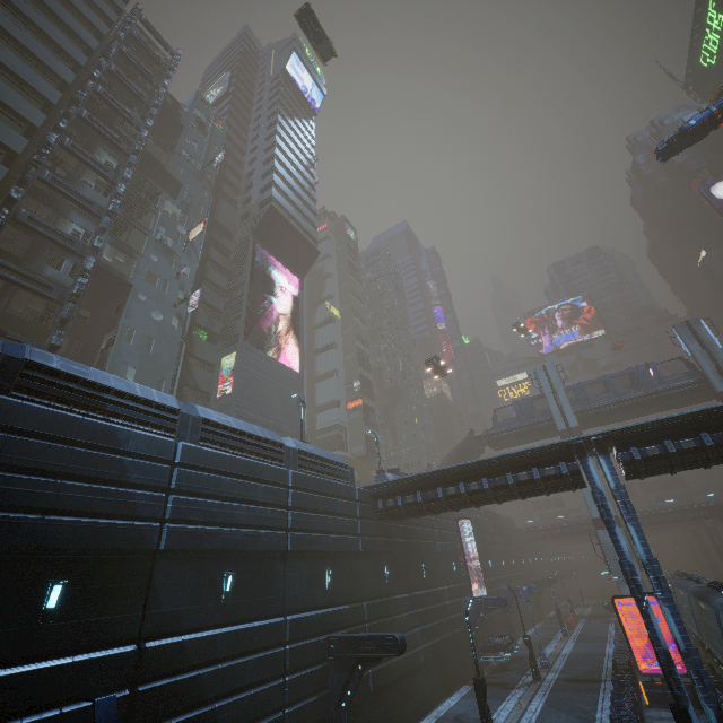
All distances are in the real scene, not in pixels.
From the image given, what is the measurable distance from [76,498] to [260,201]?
41484 millimetres

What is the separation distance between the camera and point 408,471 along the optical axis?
235 ft

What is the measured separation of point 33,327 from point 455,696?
118ft

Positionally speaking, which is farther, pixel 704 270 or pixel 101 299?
pixel 704 270

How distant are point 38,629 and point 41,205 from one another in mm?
27108

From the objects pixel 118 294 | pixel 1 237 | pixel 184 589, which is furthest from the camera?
pixel 118 294

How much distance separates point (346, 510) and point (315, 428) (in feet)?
138

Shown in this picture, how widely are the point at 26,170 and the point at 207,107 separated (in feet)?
103

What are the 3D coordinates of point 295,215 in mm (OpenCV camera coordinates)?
(-8524, -18869, 46625)

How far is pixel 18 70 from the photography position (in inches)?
910

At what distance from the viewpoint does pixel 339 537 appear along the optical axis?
1930 cm

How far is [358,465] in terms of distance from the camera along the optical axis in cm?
6072

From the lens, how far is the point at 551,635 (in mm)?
39688

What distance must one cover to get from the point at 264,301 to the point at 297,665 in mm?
48608

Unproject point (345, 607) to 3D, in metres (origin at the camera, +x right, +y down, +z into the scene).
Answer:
(-0.81, 12.16, 17.89)

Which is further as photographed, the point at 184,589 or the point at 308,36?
the point at 308,36

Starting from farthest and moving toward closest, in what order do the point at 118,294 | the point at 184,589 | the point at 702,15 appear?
the point at 702,15
the point at 118,294
the point at 184,589

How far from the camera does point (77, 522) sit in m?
9.96

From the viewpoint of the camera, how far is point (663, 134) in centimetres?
7969

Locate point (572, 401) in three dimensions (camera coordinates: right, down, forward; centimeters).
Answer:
(2688, 512, 4612)

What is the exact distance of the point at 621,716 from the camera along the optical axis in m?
17.3

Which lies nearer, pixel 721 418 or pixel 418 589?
pixel 721 418

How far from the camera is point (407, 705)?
774 inches
